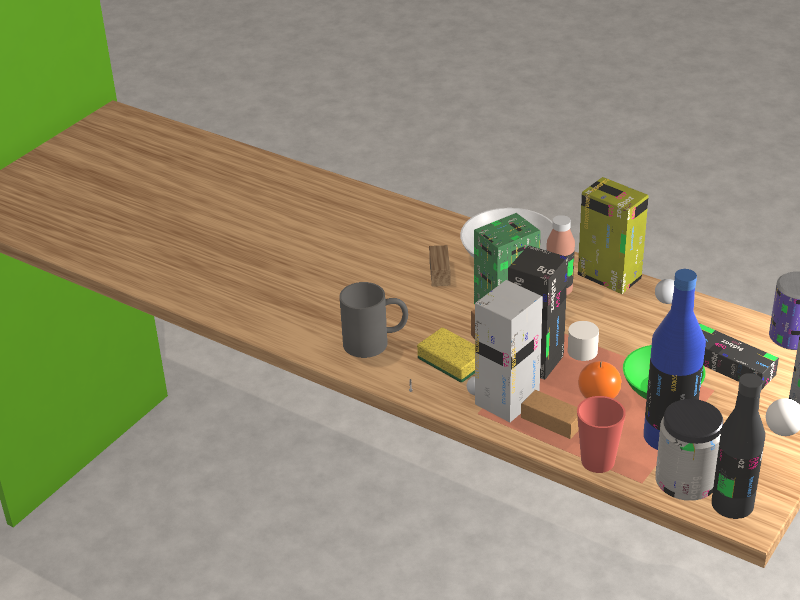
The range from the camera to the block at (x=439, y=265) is 2.48 m.
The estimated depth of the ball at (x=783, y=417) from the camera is 2.12 m.
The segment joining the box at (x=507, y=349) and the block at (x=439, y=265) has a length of 0.40 m.
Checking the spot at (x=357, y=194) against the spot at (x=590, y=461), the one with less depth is the spot at (x=590, y=461).
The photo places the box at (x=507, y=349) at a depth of 2.12 m.
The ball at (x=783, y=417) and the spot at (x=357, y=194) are 0.97 m apart.
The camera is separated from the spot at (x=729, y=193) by 4.25 m.
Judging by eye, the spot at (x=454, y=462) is 3.36 m from the camera.
